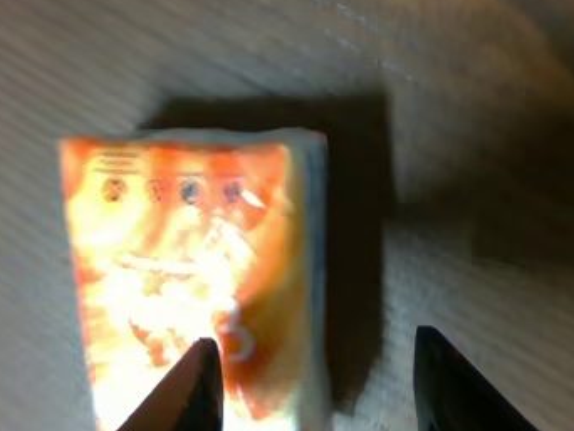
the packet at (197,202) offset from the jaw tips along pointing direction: 15mm
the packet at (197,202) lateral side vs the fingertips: Left
